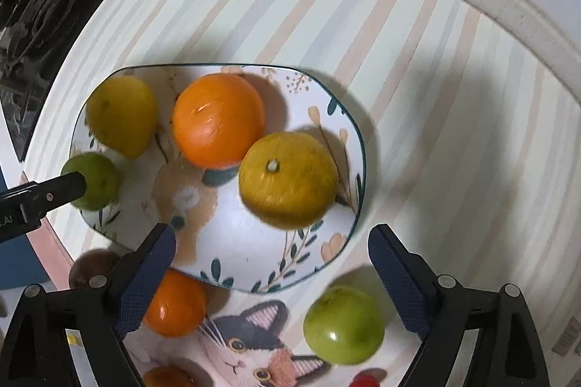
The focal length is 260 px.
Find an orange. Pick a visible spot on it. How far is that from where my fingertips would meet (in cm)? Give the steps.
Where the fingertips would meet: at (273, 227), depth ≈ 12.9 cm
Orange: at (218, 120), depth ≈ 15.0 cm
Ahead = object depth − fingertip depth = 15.0 − 12.9 = 2.1 cm
Right of the fingertips ≈ -3.1 cm
Down from the fingertips ≈ -5.7 cm
Straight-line distance = √(ahead² + right² + down²) = √(2.1² + (-3.1)² + (-5.7)²) = 6.8 cm
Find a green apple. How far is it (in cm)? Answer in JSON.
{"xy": [344, 325], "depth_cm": 12.8}
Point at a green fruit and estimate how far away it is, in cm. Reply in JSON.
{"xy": [101, 174], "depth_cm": 18.5}
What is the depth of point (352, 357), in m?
0.12
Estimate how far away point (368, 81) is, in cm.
18.8
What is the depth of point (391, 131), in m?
0.18
